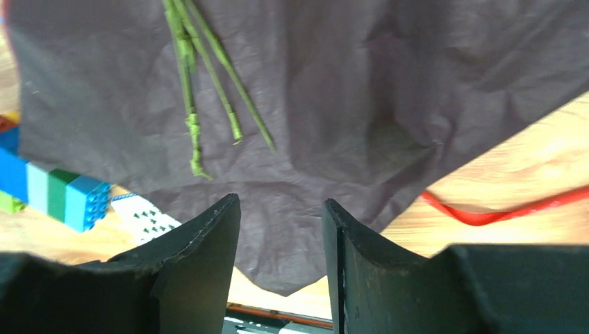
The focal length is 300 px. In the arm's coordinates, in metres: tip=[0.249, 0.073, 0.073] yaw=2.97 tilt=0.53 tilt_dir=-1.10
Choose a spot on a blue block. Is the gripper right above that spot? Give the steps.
Blue block: at (87, 189)
Where the gripper would land: (313, 153)
Error right in the picture ≈ -0.207 m
Error up in the picture ≈ -0.054 m
Picture right, in the arm's axes = (cos(yaw), sin(yaw)) = (cos(2.97), sin(2.97)) = (-0.985, 0.171)
Picture up, in the arm's axes = (-sin(yaw), cos(yaw)) = (-0.171, -0.985)
Move = error right · picture right + error up · picture up = -0.207 · (-0.985, 0.171) + (-0.054) · (-0.171, -0.985) = (0.213, 0.018) m
Target = tip + move = (0.249, 0.073) + (0.213, 0.018) = (0.462, 0.091) m
Distance to move = √(0.213² + 0.018²) = 0.214 m
Lined up (within 0.02 m)? 0.214 ≥ 0.02, so no
